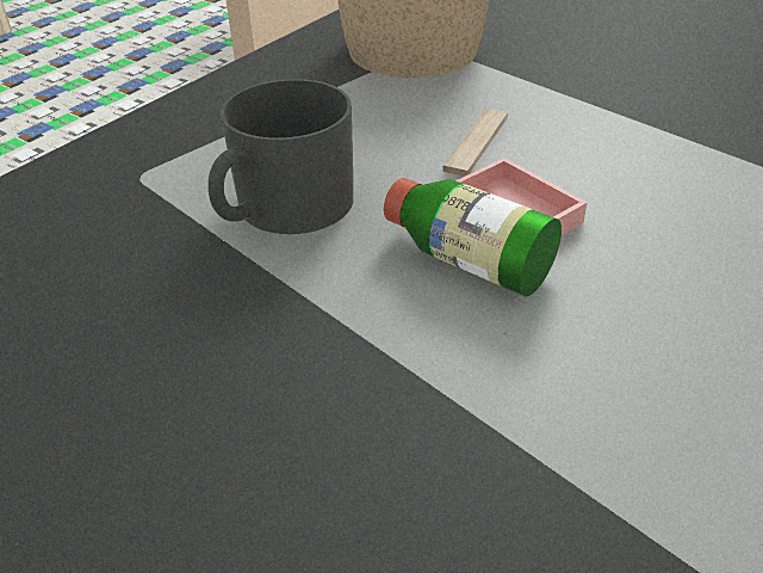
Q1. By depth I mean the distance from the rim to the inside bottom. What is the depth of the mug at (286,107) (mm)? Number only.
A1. 68

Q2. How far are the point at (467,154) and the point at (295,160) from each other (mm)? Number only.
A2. 159

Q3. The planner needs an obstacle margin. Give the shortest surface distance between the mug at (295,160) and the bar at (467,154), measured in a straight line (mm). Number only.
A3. 72

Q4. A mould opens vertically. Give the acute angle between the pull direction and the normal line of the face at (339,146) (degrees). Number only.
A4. 89

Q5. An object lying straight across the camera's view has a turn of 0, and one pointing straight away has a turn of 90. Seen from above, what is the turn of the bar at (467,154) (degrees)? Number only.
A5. 65

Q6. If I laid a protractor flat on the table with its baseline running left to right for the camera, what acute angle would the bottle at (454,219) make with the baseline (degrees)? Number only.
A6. 38

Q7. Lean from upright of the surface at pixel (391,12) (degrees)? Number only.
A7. 3

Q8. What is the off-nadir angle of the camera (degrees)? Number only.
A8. 50

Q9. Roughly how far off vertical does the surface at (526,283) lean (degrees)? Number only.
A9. 0

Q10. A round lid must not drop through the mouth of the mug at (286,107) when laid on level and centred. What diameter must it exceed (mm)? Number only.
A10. 81

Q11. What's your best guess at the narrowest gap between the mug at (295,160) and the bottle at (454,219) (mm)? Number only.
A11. 38

